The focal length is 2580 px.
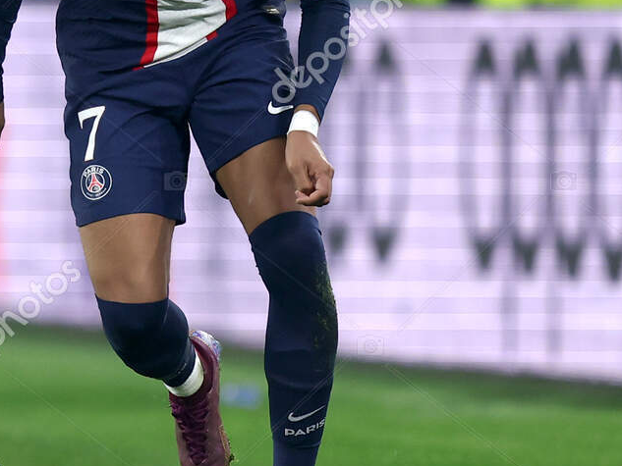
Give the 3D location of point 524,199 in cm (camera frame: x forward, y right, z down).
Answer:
(1071, 89, -14)

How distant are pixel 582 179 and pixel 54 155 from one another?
2927 millimetres

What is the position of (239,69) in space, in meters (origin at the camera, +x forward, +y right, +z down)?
(6.60, -0.18, -0.42)

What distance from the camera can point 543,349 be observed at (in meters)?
10.6

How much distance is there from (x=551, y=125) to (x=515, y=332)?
34.3 inches

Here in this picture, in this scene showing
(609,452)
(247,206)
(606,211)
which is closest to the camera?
(247,206)

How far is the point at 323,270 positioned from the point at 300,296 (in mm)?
90

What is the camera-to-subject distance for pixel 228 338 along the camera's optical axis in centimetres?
1162

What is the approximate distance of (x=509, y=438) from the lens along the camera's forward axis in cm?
917

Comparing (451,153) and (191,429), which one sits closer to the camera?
(191,429)

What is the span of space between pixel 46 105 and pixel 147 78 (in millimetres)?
5750

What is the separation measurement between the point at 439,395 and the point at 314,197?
168 inches

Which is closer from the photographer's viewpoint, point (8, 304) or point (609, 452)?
point (609, 452)

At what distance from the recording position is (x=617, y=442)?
8.99 meters

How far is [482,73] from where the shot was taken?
36.0 ft

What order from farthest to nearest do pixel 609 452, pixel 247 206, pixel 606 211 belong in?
pixel 606 211 > pixel 609 452 > pixel 247 206

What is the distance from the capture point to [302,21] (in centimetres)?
658

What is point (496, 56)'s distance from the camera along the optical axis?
35.8 ft

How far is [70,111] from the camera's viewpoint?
6749 mm

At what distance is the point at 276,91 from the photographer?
658 centimetres

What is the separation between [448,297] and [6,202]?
2.61 meters

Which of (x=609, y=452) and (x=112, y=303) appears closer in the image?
(x=112, y=303)

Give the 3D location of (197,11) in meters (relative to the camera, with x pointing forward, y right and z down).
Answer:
(6.62, -0.29, -0.57)
